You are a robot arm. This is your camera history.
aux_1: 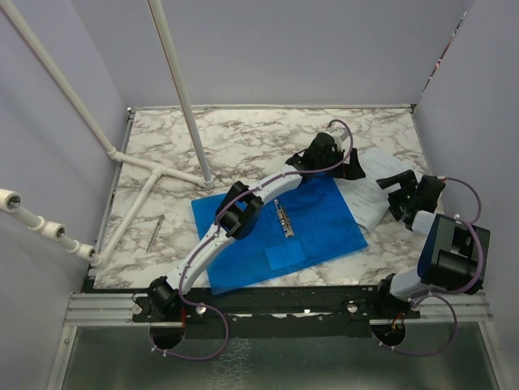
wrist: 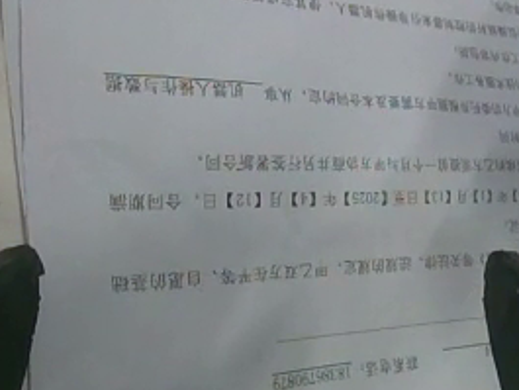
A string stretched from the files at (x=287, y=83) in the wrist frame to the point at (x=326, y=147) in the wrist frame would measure 0.8 inches.
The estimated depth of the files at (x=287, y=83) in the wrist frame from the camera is 8.1 inches.
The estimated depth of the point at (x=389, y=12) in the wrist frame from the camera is 9.3 inches.
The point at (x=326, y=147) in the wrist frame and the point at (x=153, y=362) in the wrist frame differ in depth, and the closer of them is the point at (x=153, y=362) in the wrist frame.
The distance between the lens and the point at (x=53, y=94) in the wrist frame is 6.5 inches.
